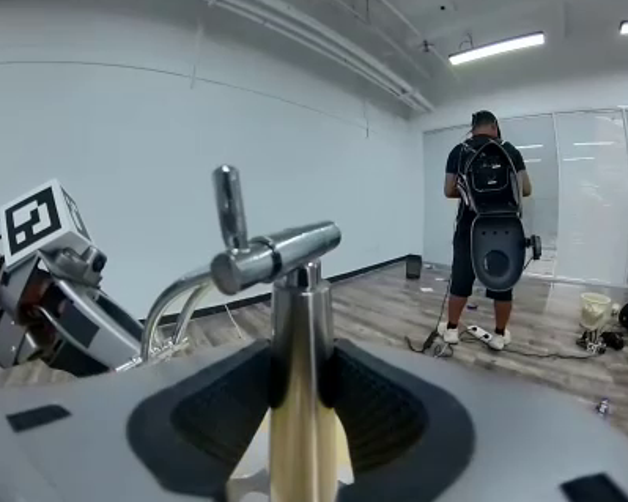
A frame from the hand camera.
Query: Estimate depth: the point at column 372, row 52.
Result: ~2.89m
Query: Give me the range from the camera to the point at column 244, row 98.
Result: ~2.01m
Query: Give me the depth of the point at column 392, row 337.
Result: ~1.76m
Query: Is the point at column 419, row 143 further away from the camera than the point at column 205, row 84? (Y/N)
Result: Y
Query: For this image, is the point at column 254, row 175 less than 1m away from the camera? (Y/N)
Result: N
